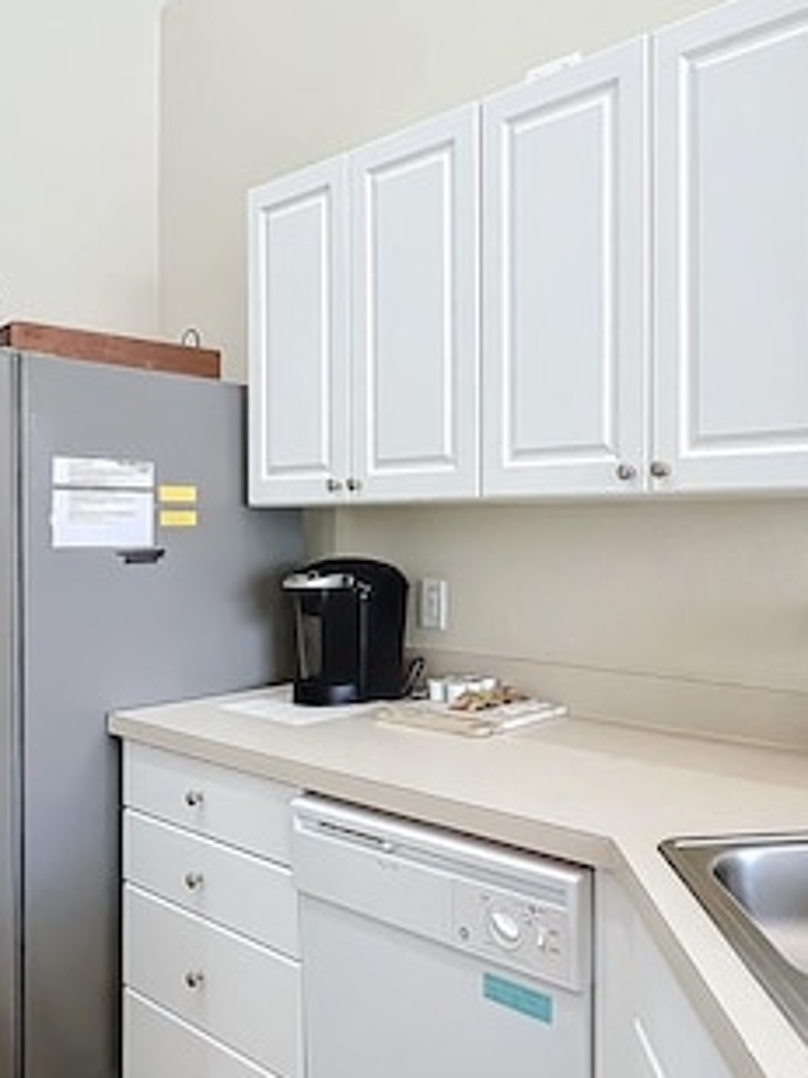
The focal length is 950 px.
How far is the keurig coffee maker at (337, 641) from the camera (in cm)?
219.3
